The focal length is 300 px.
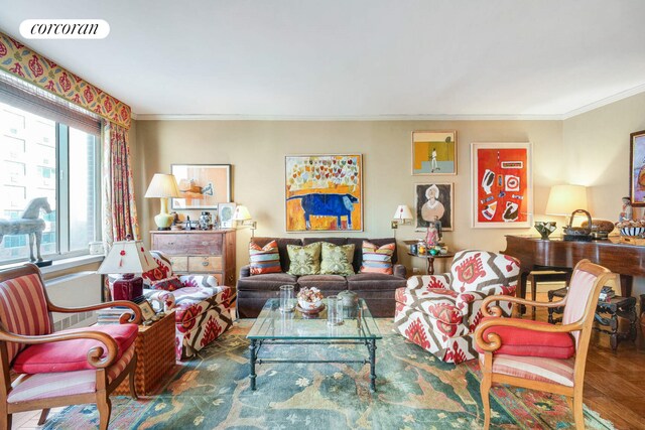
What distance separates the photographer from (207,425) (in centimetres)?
186

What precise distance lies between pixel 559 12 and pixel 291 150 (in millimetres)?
3374

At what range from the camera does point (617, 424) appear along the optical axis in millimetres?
1881

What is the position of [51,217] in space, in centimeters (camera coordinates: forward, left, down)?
(341, 309, 2)

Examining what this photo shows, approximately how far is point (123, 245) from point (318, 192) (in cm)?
288

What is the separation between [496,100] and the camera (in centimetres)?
409

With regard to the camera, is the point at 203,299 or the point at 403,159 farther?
the point at 403,159

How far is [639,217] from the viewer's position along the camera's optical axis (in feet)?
12.1

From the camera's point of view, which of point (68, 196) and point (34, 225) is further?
point (68, 196)

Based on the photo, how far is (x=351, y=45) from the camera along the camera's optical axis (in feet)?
8.95

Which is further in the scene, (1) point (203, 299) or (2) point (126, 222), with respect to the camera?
(2) point (126, 222)

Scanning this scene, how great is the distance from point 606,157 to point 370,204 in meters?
3.29

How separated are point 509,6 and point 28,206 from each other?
465cm

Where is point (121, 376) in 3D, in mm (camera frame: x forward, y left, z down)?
(1794, 1206, 967)

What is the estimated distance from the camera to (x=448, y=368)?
254 centimetres

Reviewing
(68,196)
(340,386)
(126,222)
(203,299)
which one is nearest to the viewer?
(340,386)

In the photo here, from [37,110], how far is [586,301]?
16.0 feet

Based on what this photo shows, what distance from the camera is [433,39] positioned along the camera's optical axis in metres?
2.64

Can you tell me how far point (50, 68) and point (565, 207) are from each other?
6540 mm

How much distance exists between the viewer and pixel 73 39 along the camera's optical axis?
2598 mm

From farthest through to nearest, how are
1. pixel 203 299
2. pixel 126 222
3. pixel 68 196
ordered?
pixel 126 222 → pixel 68 196 → pixel 203 299

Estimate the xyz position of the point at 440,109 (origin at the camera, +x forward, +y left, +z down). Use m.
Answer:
(4.43, -1.75, -1.57)

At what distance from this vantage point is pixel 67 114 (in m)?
3.44
